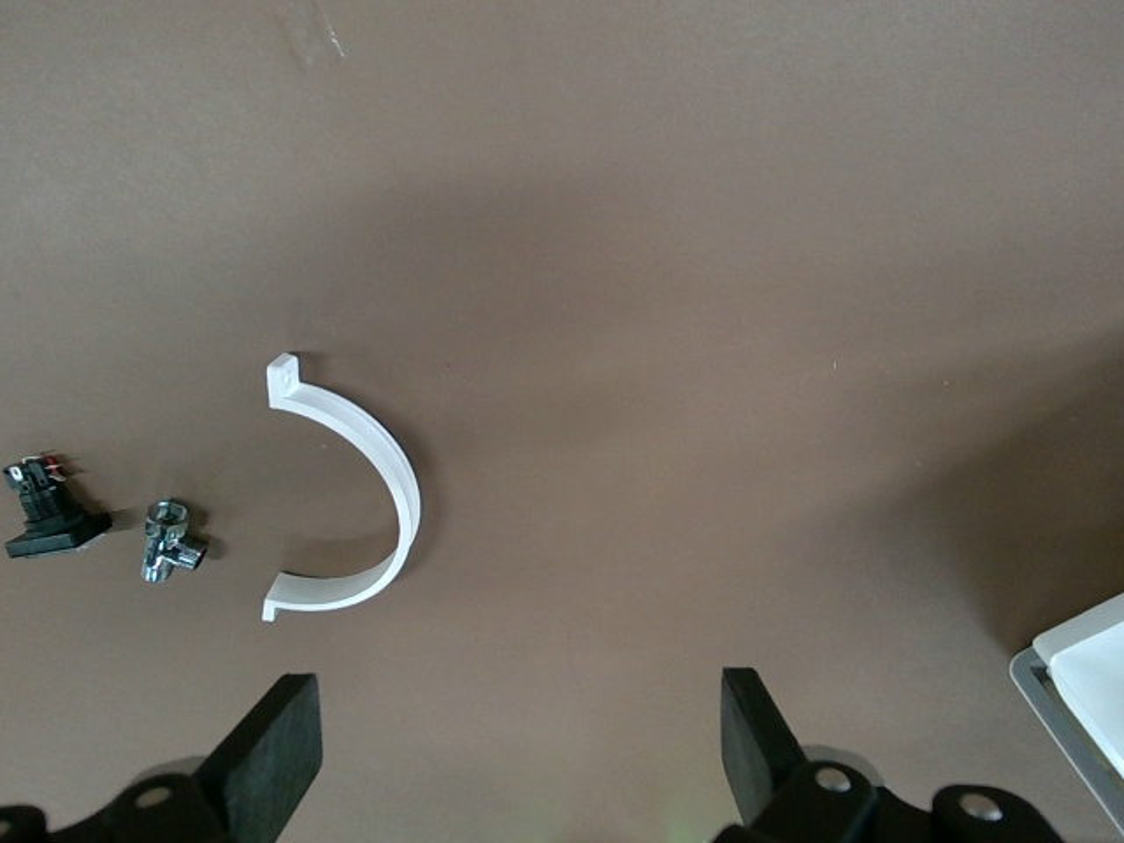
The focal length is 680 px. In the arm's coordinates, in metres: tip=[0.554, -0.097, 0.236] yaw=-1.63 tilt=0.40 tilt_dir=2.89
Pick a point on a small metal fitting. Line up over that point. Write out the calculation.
Small metal fitting: at (169, 548)
Where the gripper would land: (581, 339)
Error right in the image ~ -0.275 m
Error up in the image ~ -0.143 m
Image right, in the arm's axes = (cos(yaw), sin(yaw)) = (cos(-1.63), sin(-1.63)) = (-0.059, -0.998)
Image up, in the arm's axes = (-sin(yaw), cos(yaw)) = (0.998, -0.059)
Move = error right * image right + error up * image up = -0.275 * (-0.059, -0.998) + (-0.143) * (0.998, -0.059) = (-0.126, 0.283) m
Goal = tip + move = (0.554, -0.097) + (-0.126, 0.283) = (0.428, 0.186) m
Length of the move = sqrt((-0.126)**2 + 0.283**2) = 0.310 m
Lined up before the move (within 0.02 m)? 0.310 >= 0.02, so no
